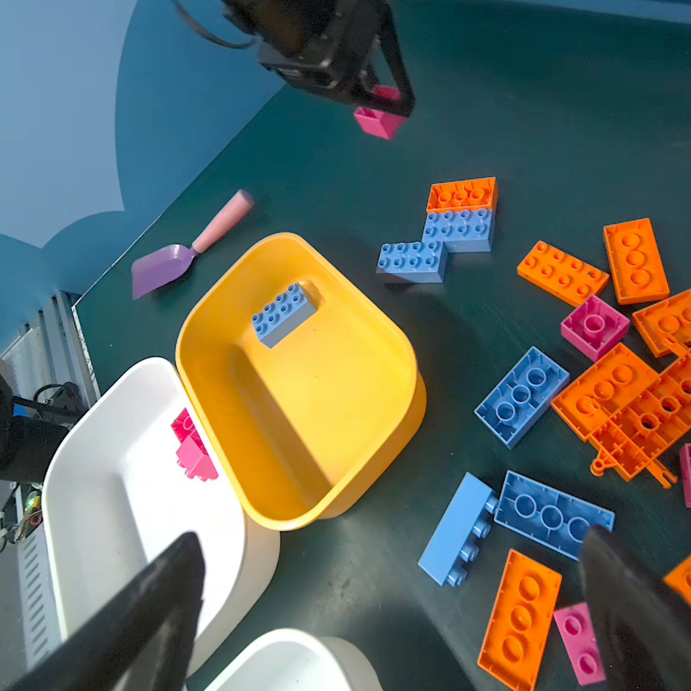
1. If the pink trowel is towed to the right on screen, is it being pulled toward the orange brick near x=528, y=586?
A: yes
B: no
A: yes
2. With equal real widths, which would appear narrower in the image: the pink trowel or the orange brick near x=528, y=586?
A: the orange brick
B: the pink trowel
B: the pink trowel
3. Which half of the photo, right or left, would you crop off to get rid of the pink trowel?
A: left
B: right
A: left
